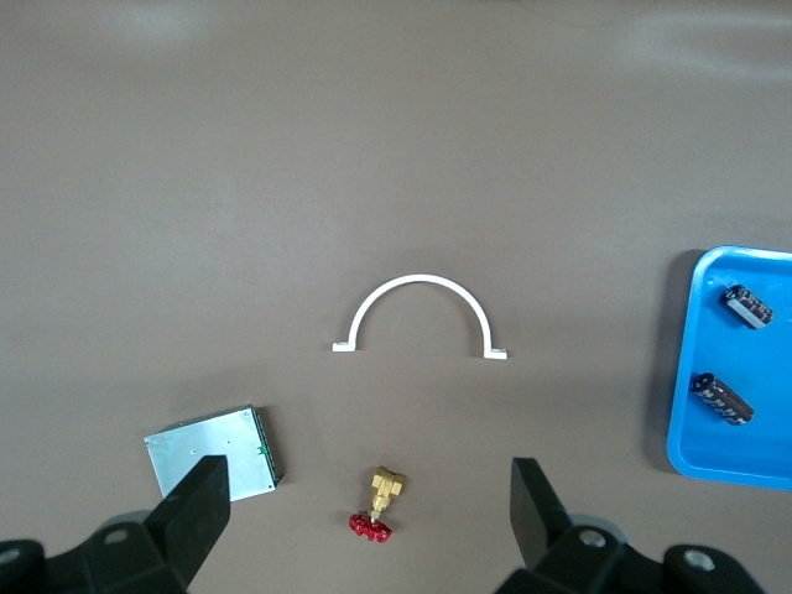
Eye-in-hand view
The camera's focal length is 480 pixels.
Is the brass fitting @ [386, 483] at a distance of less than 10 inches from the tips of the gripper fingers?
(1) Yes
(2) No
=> (2)
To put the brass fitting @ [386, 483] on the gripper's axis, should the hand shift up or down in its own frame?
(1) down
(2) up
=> (1)
